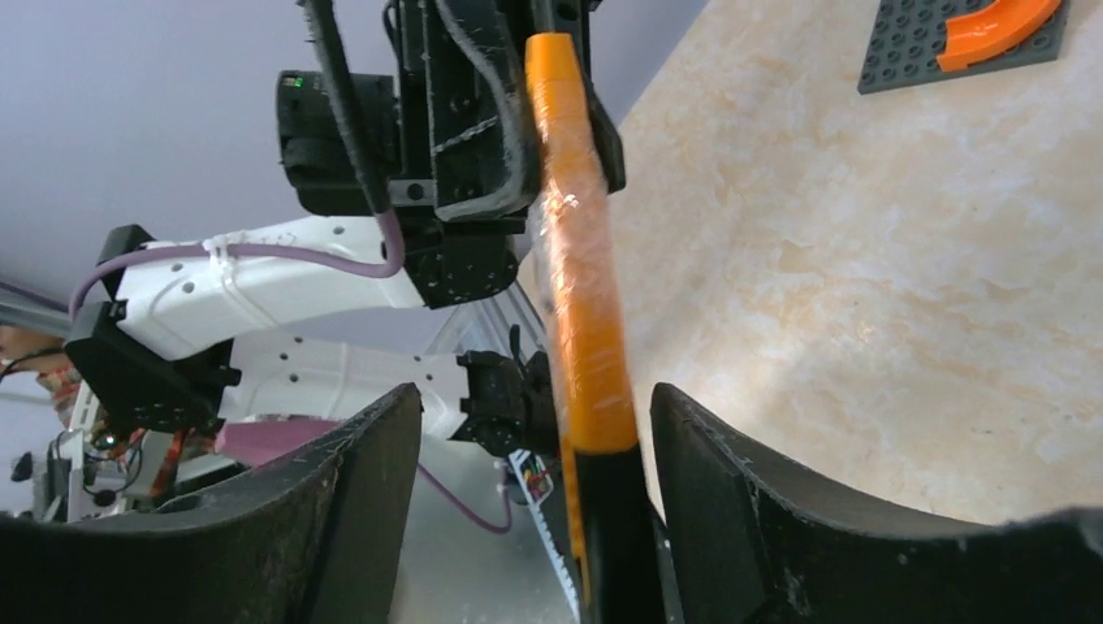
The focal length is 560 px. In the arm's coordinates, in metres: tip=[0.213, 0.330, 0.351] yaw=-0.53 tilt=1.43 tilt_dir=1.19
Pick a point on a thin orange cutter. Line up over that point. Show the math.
Thin orange cutter: pixel (578, 299)
Spot straight below the gripper: (917, 523)
Gap right in the picture ≈ 0.031 m (measured parallel to the ground, though from here the point appears left of the landing spot)
Gap up in the picture ≈ 0.008 m
Picture right, in the arm's axes = (cos(yaw), sin(yaw)) = (cos(-0.53), sin(-0.53)) = (0.863, -0.506)
Picture up, in the arm's axes = (-sin(yaw), cos(yaw)) = (0.506, 0.863)
Move = gap right · picture right + gap up · picture up = 0.031 · (0.863, -0.506) + 0.008 · (0.506, 0.863) = (0.031, -0.009) m
Target = tip + move = (0.213, 0.330) + (0.031, -0.009) = (0.244, 0.321) m
Distance to move = √(0.031² + (-0.009)²) = 0.032 m
Lined up before the move (within 0.02 m)? 0.032 ≥ 0.02, so no
